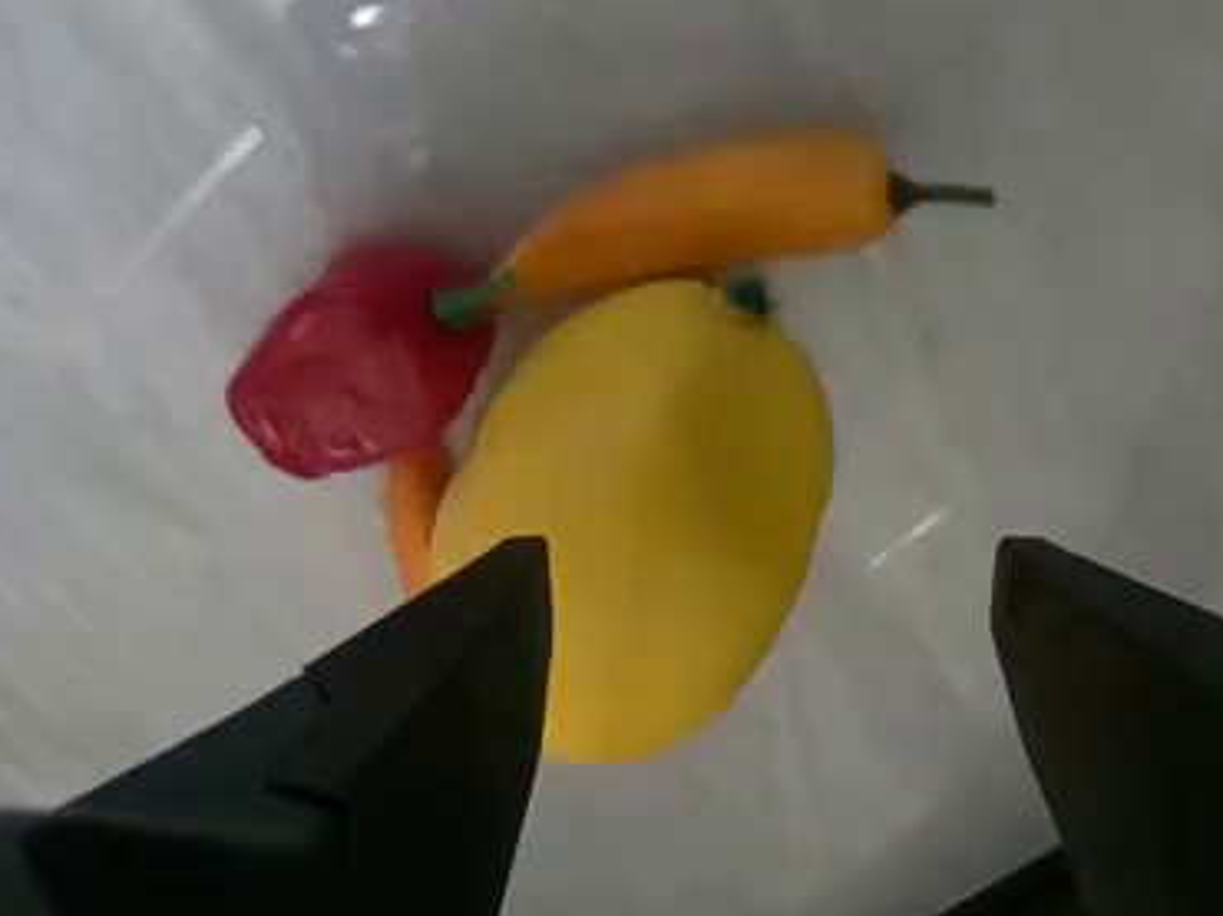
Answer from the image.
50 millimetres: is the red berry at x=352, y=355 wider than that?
nope

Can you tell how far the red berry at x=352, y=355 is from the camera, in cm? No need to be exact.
14 centimetres

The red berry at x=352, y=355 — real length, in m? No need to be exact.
0.04 metres

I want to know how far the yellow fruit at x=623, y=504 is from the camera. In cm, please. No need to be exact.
13 centimetres

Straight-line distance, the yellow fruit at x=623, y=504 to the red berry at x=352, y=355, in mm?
41 millimetres

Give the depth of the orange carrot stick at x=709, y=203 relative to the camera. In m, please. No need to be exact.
0.14 metres

